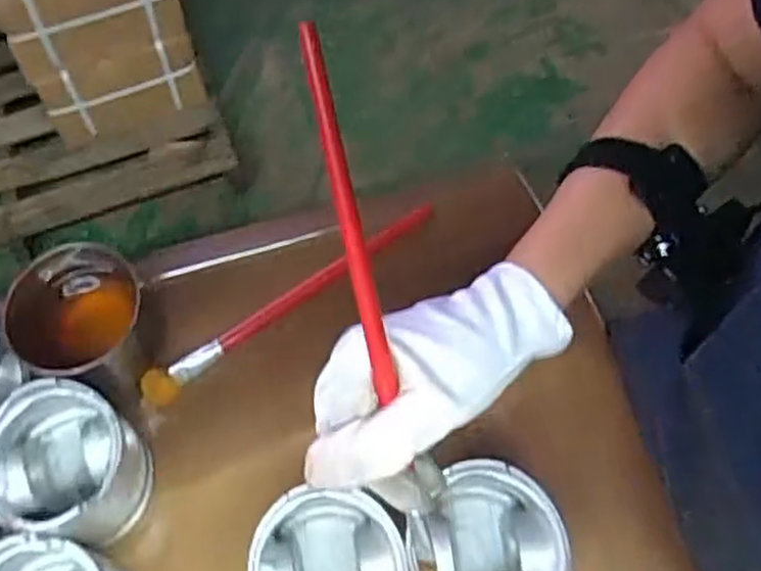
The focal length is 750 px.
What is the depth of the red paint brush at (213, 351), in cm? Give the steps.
Edge pixels: (141, 392), (431, 215)
Physical span across the view ≈ 26.8 cm
Apparent span = √((431 − 141)² + (392 − 215)²) = 340 px
Depth = focal length × physical span / apparent span = 750 × 26.8 / 340 = 59.1 cm
